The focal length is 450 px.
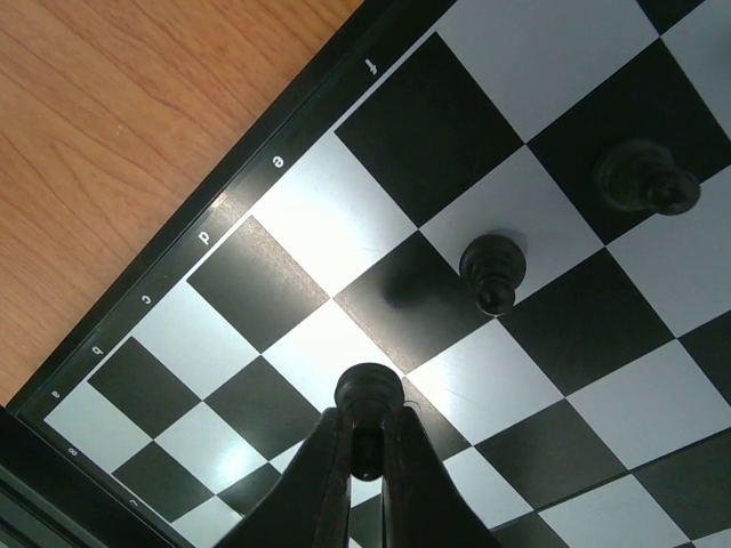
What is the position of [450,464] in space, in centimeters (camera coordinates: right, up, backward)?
(2.6, -6.0, -14.0)

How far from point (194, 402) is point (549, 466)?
11.5 cm

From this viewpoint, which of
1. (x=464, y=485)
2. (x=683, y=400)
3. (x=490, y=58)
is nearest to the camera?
(x=490, y=58)

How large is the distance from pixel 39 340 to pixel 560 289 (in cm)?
19.1

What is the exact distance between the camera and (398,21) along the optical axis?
0.10m

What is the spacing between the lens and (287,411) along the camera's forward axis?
0.471 feet

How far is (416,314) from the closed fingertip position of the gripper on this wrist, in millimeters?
37

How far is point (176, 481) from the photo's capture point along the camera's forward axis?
16.8cm

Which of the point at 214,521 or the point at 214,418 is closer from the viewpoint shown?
the point at 214,418

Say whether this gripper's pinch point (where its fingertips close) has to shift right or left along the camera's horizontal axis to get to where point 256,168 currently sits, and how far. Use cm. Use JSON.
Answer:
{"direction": "left", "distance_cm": 2.9}

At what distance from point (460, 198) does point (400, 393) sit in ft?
0.16

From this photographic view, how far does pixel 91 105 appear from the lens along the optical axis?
13.4 cm

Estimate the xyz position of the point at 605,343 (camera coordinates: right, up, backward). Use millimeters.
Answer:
(62, -18, -115)

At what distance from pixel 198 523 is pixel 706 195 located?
19.9 cm

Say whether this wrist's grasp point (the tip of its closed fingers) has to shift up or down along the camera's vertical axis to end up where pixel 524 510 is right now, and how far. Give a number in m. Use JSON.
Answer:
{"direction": "down", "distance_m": 0.042}

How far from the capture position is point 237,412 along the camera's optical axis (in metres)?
0.15

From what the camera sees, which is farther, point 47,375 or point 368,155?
point 47,375

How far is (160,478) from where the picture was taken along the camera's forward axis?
0.556 ft

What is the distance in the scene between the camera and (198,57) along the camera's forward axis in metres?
0.12

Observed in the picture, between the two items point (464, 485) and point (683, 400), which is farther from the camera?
point (464, 485)

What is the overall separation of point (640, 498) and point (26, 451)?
10.44 inches

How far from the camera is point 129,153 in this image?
5.42 inches

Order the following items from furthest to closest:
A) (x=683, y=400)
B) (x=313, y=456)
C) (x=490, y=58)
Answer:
(x=683, y=400), (x=490, y=58), (x=313, y=456)

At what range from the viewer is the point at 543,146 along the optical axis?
100 millimetres

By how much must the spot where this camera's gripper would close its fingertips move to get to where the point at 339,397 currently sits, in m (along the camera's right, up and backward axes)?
(-0.007, 0.007, -0.003)

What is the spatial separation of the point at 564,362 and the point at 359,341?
5.6 centimetres

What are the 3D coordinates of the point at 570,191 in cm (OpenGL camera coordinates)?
(4.7, 1.9, -10.2)
